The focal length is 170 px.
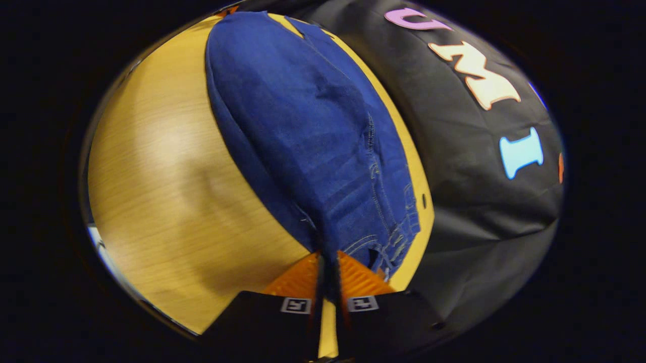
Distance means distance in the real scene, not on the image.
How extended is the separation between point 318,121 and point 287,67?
0.105 meters

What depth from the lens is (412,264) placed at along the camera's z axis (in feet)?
1.032

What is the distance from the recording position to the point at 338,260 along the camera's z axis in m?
0.122

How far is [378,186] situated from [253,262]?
194 millimetres

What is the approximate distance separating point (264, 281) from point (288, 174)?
10.4 cm

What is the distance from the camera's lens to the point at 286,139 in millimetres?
139

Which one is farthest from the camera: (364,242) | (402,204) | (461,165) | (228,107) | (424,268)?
(424,268)

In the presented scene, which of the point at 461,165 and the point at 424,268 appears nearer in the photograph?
the point at 461,165

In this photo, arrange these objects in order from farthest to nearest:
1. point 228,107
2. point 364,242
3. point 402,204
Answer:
point 402,204, point 364,242, point 228,107

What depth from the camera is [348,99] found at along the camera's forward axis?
200 millimetres

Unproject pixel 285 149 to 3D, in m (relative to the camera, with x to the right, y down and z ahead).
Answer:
(-0.032, -0.035, 0.132)

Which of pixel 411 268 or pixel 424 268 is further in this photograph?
pixel 424 268

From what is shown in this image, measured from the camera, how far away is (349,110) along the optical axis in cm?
20.5

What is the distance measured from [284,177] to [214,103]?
103 mm

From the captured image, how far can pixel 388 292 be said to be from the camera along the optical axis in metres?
0.074

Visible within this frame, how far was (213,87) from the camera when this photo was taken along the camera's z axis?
0.096 m

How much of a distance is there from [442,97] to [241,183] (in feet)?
1.962

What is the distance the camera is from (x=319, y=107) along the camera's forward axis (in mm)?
176

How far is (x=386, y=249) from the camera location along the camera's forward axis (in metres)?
0.205

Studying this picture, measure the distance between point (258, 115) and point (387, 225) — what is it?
229 millimetres

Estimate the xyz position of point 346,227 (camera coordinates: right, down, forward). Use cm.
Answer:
(2.5, 5.1, 16.7)

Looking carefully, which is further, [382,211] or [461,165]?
[461,165]

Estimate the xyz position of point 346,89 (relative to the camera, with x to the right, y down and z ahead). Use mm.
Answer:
(33, -156, 192)
